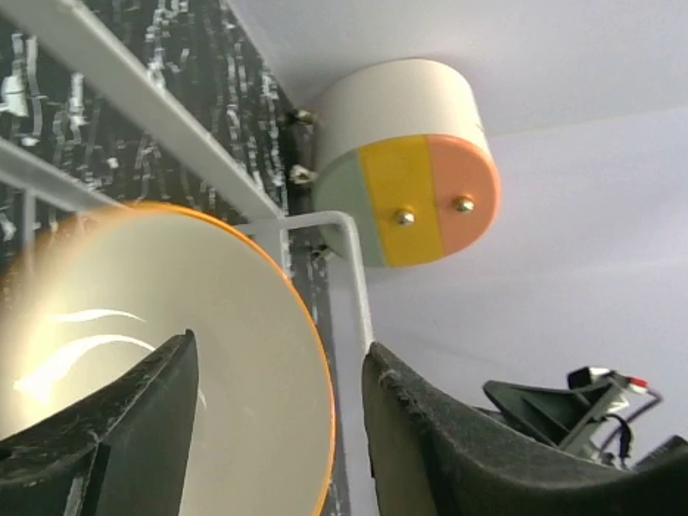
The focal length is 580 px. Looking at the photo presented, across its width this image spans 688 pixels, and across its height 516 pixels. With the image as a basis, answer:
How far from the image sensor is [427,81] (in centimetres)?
74.6

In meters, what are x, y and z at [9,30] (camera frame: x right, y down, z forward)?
(-0.152, -0.104, 0.250)

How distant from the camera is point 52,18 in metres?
0.12

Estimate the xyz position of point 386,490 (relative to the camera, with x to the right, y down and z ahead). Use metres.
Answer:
(0.008, 0.044, 0.109)

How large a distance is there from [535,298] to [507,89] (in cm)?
31.2

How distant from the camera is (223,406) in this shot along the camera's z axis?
210mm

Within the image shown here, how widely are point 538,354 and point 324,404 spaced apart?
73.8 centimetres

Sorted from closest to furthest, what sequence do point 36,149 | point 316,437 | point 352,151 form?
point 316,437, point 36,149, point 352,151

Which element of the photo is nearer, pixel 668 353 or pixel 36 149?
pixel 36 149

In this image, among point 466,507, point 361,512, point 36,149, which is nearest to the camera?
point 466,507

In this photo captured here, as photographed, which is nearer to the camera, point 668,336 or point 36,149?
point 36,149

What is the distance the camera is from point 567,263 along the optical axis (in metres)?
0.91

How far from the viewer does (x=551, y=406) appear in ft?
1.78

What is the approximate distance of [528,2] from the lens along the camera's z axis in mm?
687

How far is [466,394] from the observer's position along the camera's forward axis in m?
0.89

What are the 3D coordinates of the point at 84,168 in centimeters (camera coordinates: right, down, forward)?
(-13.7, -4.7, 29.4)

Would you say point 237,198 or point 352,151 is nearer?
point 237,198

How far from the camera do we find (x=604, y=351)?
874 millimetres

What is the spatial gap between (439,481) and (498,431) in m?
0.02

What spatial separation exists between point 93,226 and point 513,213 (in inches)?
33.62

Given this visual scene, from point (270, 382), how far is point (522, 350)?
29.30 inches

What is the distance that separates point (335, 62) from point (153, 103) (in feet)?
2.08

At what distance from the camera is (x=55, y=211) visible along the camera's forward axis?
0.26 meters
